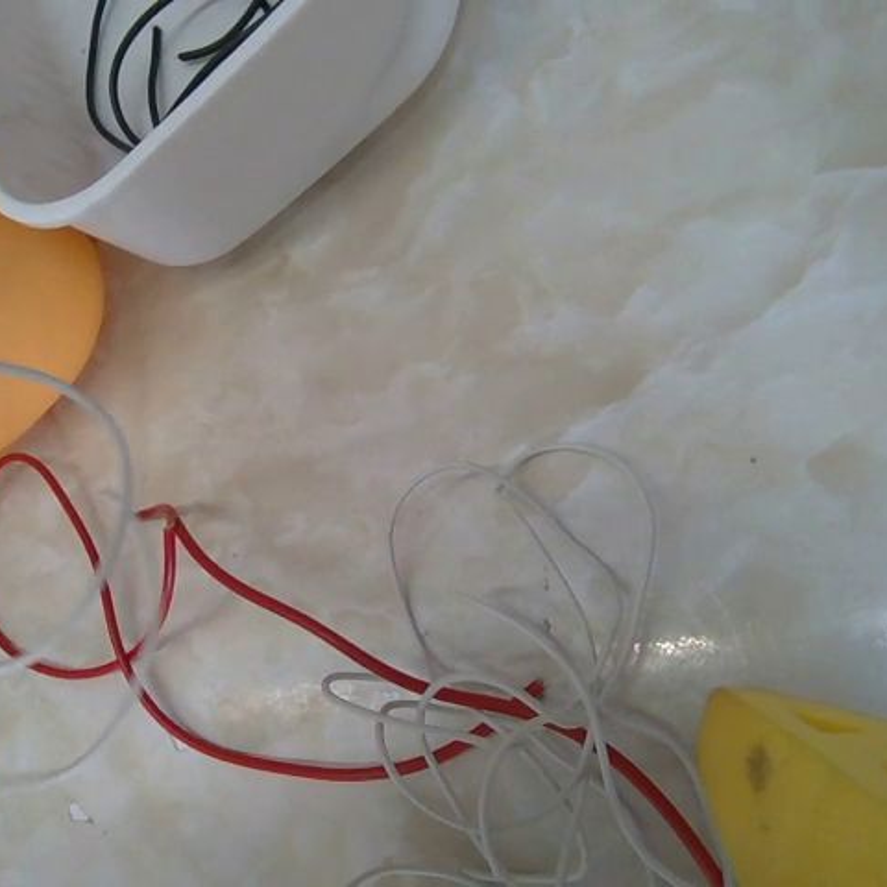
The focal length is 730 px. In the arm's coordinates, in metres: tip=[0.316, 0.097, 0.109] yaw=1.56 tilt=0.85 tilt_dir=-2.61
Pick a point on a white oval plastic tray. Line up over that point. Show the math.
White oval plastic tray: at (313, 82)
Going straight down, the gripper lands at: (546, 681)
Gap right in the image ≈ -0.038 m
Gap up in the image ≈ 0.155 m
Image right, in the arm's axes = (cos(yaw), sin(yaw)) = (cos(1.56), sin(1.56)) = (0.011, 1.000)
Image up, in the arm's axes = (-sin(yaw), cos(yaw)) = (-1.000, 0.011)
Move = gap right · image right + gap up · image up = -0.038 · (0.011, 1.000) + 0.155 · (-1.000, 0.011) = (-0.155, -0.036) m
New position = tip + move = (0.316, 0.097) + (-0.155, -0.036) = (0.161, 0.061) m
Length of the move = √((-0.155)² + (-0.036)²) = 0.159 m
Lined up before moving (within 0.02 m)? 0.159 ≥ 0.02, so no
